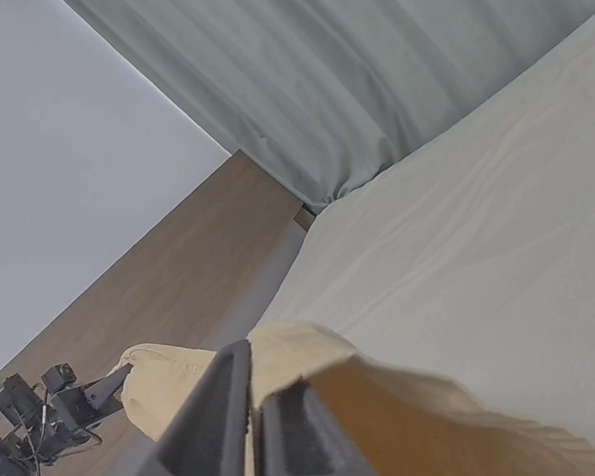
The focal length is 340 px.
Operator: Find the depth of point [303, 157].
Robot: Point [303, 157] sits about 145.1cm away.
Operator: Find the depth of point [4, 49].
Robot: Point [4, 49] sits about 104.3cm away.
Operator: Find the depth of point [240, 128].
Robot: Point [240, 128] sits about 146.6cm away.
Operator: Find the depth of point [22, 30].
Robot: Point [22, 30] sits about 111.4cm away.
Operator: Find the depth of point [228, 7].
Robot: Point [228, 7] sits about 109.2cm away.
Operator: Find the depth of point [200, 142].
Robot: Point [200, 142] sits about 151.1cm away.
